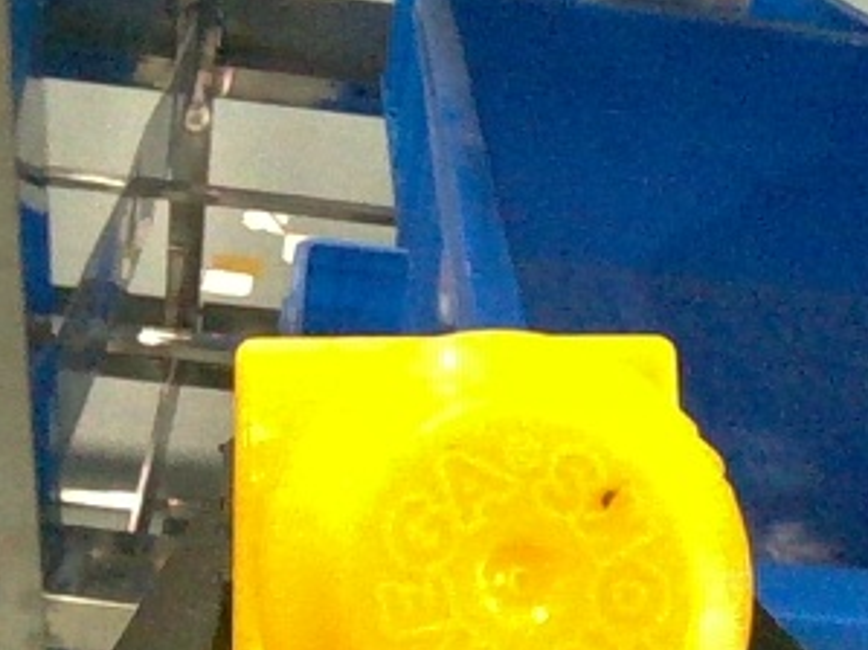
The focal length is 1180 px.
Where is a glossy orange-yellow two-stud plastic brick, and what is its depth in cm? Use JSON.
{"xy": [497, 555], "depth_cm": 6.6}
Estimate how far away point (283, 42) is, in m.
1.141
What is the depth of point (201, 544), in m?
0.080
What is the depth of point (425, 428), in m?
0.068
